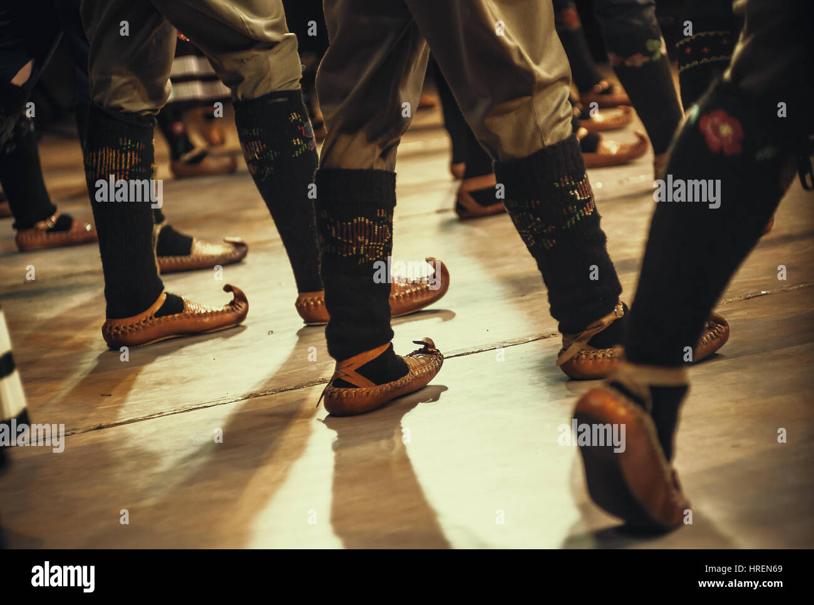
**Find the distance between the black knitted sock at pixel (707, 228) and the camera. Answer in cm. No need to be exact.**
151 cm

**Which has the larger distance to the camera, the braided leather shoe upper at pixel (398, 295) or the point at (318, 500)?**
The braided leather shoe upper at pixel (398, 295)

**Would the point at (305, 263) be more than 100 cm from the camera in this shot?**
Yes

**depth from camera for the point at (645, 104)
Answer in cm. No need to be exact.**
279 cm

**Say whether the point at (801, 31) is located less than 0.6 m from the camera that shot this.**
No

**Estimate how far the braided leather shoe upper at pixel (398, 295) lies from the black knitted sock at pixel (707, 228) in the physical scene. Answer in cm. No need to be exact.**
102 cm

